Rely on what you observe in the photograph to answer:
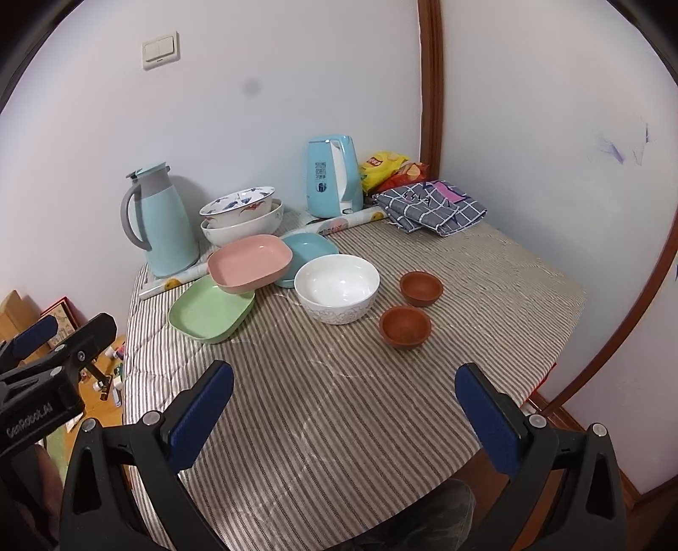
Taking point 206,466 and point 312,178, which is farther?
point 312,178

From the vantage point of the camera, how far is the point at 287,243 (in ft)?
1.744

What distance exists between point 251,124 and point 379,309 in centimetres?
53.5

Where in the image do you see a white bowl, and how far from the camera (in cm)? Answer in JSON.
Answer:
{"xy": [336, 288], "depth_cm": 41.5}

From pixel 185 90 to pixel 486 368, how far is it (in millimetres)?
805

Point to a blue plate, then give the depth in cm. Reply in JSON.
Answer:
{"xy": [310, 251], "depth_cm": 52.5}

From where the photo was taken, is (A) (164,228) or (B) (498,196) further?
(B) (498,196)

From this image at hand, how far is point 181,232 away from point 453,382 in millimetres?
572

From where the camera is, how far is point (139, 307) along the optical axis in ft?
1.376

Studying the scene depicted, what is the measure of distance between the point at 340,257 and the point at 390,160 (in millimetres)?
435

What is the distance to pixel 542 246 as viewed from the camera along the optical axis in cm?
59.4

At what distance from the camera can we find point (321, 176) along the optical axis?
0.579 m

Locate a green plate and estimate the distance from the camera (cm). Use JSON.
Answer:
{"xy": [209, 308], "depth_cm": 40.9}

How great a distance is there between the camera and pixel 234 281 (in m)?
0.417

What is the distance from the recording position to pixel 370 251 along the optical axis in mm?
535

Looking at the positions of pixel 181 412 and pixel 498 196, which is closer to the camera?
pixel 181 412

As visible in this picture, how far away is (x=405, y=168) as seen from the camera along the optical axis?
27.02 inches

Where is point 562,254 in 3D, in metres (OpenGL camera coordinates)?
(0.611, 0.096, -0.538)

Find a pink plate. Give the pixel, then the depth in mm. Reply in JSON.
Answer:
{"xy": [249, 262], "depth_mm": 455}

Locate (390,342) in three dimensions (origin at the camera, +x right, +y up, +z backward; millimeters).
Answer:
(60, -70, -331)

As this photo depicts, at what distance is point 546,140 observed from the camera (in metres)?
0.450
